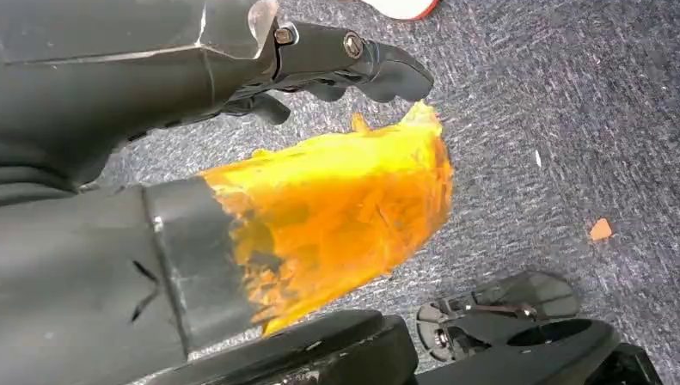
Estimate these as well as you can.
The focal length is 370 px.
> Quick one: the spot at [617, 304] nearer the lens than the spot at [353, 343]? Return a boolean.
false
> Estimate the camera's range to the spot at [515, 63].
0.548 meters
> Depth to the spot at [588, 219], please.
0.490 meters
